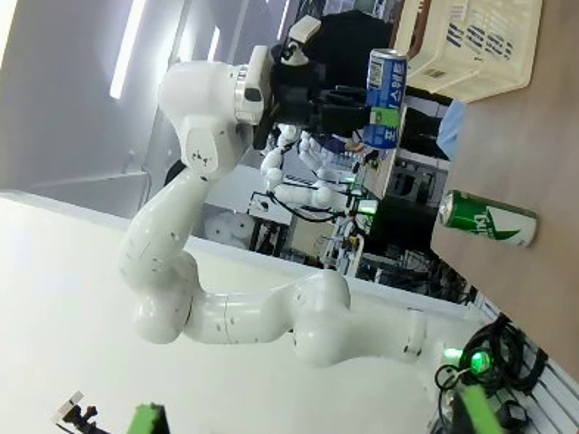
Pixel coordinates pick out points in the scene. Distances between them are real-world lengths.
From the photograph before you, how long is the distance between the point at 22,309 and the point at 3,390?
40.5cm

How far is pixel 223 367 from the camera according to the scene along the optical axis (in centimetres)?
189.8

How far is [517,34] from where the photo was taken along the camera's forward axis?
0.793 metres

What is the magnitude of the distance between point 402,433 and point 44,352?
146.2 centimetres

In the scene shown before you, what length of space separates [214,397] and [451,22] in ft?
5.147

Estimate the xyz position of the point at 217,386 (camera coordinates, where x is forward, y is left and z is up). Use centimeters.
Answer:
(190.0, 26.4, -62.6)

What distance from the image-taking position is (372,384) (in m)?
1.822

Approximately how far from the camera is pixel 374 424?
5.982ft

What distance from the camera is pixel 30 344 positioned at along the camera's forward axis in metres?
2.020

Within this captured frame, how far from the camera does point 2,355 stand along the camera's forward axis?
2.046 meters

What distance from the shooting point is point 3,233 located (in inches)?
80.90

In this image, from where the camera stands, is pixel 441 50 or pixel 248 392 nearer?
pixel 441 50

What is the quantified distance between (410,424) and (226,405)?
68.4 centimetres

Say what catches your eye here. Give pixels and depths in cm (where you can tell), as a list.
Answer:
- green can [489, 221]: 71.4 cm
- blue can [386, 71]

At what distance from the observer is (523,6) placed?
0.781 metres

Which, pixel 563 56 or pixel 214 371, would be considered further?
pixel 214 371

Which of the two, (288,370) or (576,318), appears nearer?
(576,318)

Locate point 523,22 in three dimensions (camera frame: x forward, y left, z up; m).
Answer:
(0.786, -0.387, 0.321)
